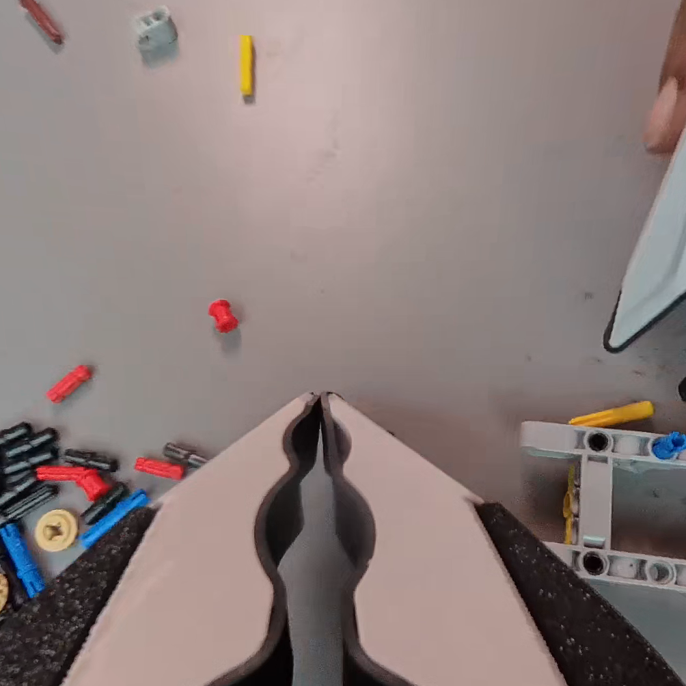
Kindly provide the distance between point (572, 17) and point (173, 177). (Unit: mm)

150 mm

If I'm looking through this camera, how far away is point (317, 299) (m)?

0.19 m

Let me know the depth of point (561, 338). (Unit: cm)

18 cm

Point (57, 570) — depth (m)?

0.16 m

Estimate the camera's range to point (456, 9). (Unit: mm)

229 mm

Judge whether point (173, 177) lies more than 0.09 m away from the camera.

yes

